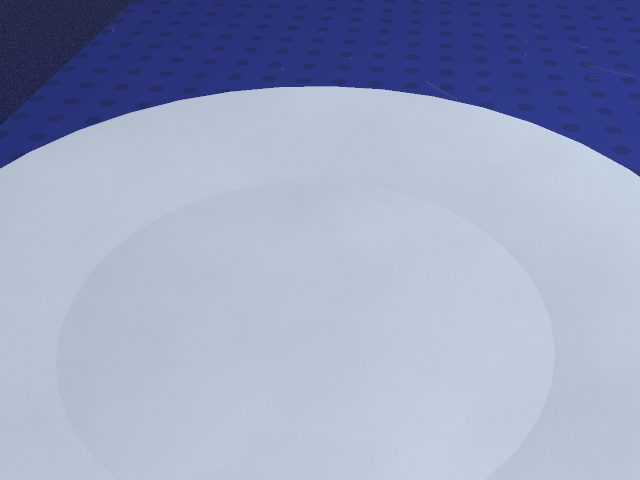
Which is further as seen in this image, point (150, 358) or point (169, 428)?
point (150, 358)

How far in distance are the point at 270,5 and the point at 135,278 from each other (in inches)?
11.48

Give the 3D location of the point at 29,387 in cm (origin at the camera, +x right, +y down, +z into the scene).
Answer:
(-8.2, 4.2, 19.5)

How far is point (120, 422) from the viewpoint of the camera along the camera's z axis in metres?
0.19

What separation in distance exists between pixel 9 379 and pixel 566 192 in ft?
0.65

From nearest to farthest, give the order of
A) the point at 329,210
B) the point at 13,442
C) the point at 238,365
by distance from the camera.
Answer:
the point at 13,442, the point at 238,365, the point at 329,210

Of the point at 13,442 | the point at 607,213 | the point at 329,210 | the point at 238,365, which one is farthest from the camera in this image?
the point at 329,210

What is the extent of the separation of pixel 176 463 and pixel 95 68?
0.905 ft

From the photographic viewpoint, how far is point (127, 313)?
0.22 metres

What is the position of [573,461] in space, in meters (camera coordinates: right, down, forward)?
(0.063, 0.055, 0.172)

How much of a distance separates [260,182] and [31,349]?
0.372 feet

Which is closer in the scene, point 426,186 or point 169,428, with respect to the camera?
point 169,428

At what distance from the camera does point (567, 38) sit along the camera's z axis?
41.6cm

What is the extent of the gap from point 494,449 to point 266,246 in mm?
109

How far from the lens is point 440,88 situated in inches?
14.26

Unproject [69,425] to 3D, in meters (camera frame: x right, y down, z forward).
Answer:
(-0.068, 0.050, 0.187)

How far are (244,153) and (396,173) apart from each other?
0.213 ft

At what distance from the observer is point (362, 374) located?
0.20 meters

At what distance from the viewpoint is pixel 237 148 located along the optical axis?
294mm

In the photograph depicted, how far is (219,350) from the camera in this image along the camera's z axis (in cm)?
20.9

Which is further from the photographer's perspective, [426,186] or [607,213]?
[426,186]

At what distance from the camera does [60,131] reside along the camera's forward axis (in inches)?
12.96

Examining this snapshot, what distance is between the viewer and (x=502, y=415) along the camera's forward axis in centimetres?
18.8
